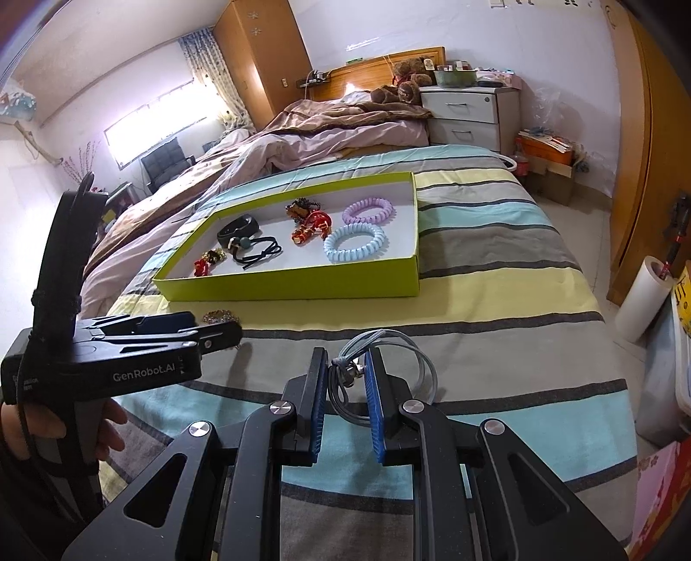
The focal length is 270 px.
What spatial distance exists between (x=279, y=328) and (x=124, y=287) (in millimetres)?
769

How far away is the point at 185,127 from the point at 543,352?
3.28 m

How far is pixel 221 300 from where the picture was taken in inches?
9.22

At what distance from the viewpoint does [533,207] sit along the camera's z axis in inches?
8.35

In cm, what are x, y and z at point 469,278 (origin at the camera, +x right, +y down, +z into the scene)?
(9.0, -0.8, 17.5)

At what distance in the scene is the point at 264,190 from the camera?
0.43 m

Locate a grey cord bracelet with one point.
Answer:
(426, 367)

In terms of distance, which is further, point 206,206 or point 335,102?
point 335,102

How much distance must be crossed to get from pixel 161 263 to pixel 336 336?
1.122ft

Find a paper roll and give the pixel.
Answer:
(644, 298)

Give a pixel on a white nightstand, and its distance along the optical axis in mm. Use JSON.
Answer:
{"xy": [467, 112], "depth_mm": 905}

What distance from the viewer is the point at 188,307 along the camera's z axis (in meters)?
0.24

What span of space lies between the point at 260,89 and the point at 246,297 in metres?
2.58

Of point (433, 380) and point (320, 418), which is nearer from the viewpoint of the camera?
point (320, 418)

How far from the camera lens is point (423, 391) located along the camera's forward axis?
12.9 cm

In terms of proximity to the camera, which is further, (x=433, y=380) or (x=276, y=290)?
(x=276, y=290)

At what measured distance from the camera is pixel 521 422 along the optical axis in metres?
0.10

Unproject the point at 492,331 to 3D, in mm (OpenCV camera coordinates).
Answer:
(90, 25, 141)

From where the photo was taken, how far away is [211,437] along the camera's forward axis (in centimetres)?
6.3

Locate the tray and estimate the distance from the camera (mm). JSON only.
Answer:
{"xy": [293, 286], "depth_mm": 194}

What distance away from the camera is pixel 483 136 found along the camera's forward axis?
933 mm
